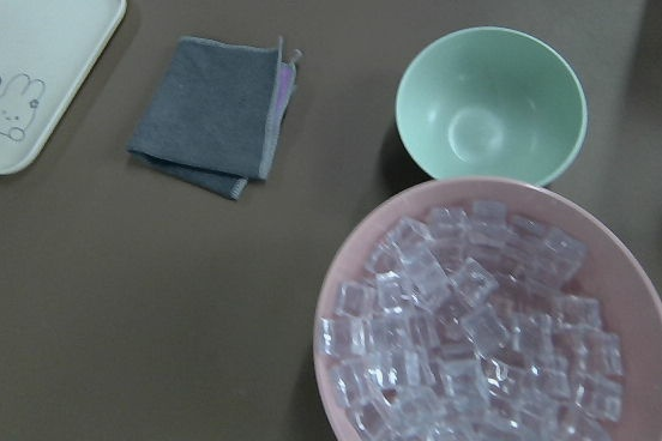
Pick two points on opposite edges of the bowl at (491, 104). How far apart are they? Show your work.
Physical size ≈ 13.8 cm
Edge pixels: (396, 97), (585, 110)
Size in the image = √((585 − 396)² + (110 − 97)²) = 189 px
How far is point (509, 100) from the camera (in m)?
0.45
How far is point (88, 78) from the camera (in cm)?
54.5
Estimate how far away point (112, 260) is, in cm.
47.5
